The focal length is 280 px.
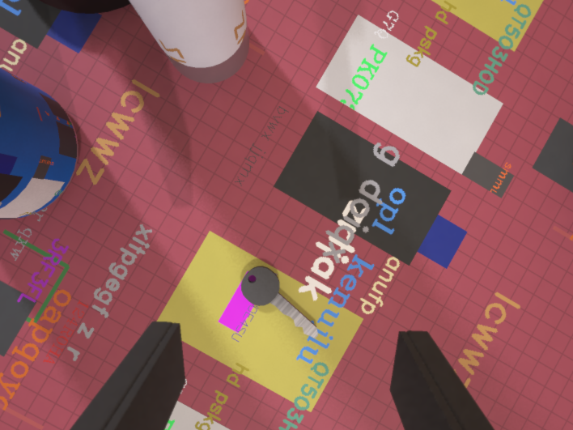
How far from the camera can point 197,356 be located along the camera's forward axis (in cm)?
14.0

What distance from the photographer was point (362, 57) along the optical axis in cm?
14.4

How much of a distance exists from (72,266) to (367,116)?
166 millimetres

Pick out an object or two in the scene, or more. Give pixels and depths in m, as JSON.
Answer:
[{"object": "key", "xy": [271, 295], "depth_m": 0.139}]

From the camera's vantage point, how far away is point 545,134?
0.148m

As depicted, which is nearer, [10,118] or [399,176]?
[10,118]

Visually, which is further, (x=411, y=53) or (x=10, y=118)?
(x=411, y=53)

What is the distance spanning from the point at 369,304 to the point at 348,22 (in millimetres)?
146

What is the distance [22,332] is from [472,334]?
0.227 m

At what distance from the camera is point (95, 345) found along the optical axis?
138 millimetres

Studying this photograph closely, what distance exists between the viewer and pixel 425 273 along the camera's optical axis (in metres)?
0.145

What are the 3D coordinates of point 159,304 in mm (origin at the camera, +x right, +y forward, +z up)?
(-63, 140, -45)

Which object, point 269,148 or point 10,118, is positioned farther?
point 269,148

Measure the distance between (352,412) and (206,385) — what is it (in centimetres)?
7.6

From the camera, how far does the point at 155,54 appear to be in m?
0.140

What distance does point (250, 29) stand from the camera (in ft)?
0.467

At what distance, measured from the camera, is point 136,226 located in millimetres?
139

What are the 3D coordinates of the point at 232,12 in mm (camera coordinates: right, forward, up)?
(-20, 106, 77)
